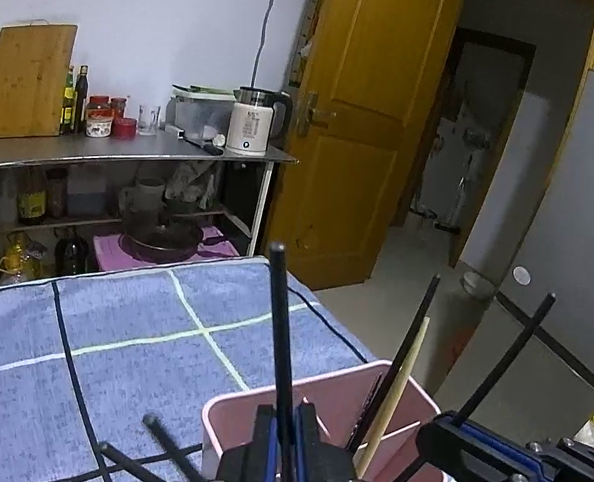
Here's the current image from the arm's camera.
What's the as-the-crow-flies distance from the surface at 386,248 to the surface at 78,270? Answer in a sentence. The vector from the surface at 386,248 to the surface at 78,270 has a length of 2201 mm.
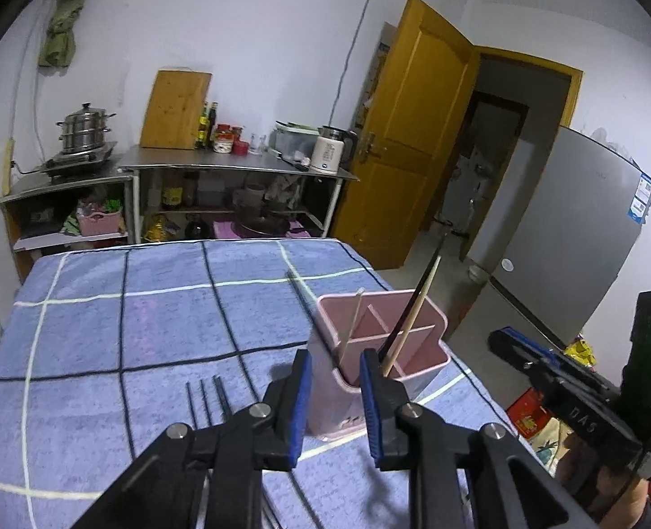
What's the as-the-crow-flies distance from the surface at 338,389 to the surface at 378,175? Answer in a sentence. The vector from the surface at 338,389 to the surface at 378,175 has a length of 1576 mm.
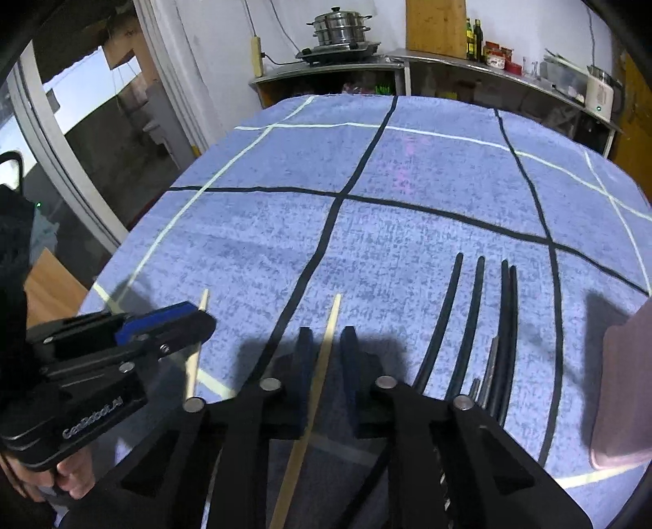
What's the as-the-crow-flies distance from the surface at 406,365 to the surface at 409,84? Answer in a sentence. The vector from the surface at 406,365 to the surface at 409,84 has a length of 1088 mm.
